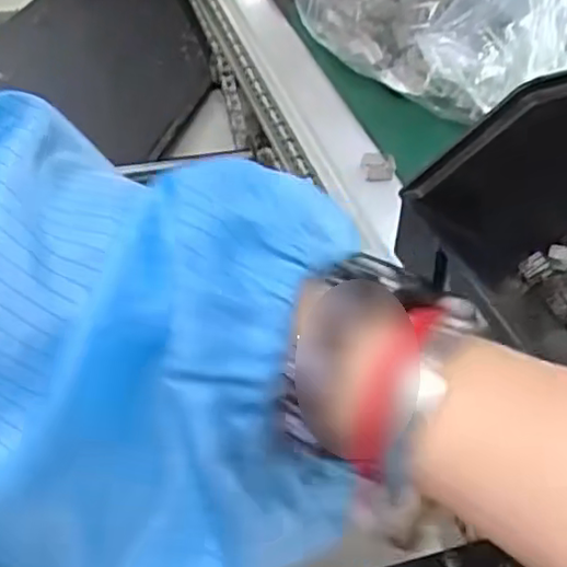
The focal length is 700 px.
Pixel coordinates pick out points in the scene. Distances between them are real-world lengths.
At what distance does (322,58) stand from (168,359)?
0.43 m

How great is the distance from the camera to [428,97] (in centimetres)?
50.2

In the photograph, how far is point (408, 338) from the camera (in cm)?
16.0

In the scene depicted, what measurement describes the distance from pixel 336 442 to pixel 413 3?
42.0 centimetres

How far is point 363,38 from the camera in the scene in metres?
0.52

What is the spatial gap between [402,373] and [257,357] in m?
0.03

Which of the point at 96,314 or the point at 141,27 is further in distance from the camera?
the point at 141,27

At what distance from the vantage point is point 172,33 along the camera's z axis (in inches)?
30.64

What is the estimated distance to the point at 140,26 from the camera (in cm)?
77.0

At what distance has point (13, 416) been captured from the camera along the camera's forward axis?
0.19 m

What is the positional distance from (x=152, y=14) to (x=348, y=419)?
0.73 meters

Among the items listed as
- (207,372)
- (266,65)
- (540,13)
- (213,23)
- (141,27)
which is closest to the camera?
(207,372)

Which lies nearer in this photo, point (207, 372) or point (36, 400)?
point (207, 372)

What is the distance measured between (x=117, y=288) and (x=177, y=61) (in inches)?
23.78

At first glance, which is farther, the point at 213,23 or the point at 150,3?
the point at 150,3

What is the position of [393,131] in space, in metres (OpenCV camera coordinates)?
(0.086, -0.119, 0.545)

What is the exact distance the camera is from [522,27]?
1.330 ft

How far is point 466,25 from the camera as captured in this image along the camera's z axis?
0.42 m

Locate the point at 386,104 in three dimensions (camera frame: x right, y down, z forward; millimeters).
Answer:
(78, -136, 524)

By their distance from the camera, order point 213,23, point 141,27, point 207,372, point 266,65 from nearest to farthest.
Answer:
point 207,372 → point 266,65 → point 213,23 → point 141,27

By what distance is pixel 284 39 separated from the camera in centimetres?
57.5

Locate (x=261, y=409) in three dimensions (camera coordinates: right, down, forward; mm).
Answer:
(-6, 30, 167)

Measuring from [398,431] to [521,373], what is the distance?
31 millimetres
